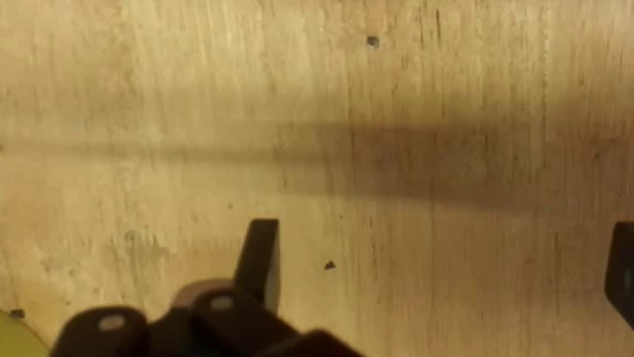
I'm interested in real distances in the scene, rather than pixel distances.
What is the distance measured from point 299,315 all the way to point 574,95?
0.460 feet

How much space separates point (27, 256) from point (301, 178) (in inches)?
4.95

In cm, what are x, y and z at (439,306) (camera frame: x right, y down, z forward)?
(5.0, 5.3, 25.4)

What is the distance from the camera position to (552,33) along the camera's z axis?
0.706 feet

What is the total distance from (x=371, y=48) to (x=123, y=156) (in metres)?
0.108

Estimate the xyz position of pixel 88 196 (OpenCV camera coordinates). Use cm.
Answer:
(-9.4, 0.7, 25.7)

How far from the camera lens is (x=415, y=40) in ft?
0.727

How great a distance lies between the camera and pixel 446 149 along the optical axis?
233 mm

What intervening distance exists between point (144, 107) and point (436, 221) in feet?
0.404

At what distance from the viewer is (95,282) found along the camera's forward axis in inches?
10.62

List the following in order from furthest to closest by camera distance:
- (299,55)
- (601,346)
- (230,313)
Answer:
(601,346)
(299,55)
(230,313)

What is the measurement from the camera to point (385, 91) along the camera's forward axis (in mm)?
229

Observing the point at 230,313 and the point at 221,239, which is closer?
the point at 230,313

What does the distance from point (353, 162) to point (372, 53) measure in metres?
0.043

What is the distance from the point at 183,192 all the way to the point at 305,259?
57mm

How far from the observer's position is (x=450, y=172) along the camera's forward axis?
23.6 cm

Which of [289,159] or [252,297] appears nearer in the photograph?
[252,297]

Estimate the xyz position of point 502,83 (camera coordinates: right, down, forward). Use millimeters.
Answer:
(68, -35, 223)

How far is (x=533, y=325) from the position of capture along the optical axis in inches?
9.92

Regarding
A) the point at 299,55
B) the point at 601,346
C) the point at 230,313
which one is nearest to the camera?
the point at 230,313

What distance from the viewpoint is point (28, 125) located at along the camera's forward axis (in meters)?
0.250

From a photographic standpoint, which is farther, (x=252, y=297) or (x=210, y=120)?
(x=210, y=120)

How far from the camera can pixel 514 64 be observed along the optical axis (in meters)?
0.220
